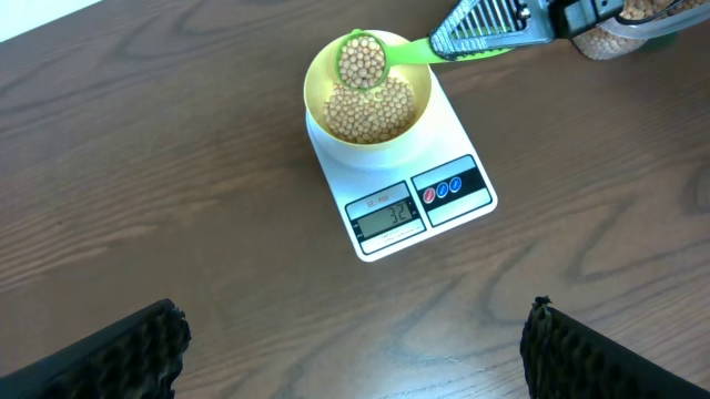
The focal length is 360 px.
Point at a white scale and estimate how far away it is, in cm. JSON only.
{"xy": [405, 201], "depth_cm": 36.3}
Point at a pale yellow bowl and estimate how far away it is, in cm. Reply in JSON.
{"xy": [322, 77], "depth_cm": 35.6}
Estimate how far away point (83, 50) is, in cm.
47.4
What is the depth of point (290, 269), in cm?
37.5
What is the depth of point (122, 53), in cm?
46.7
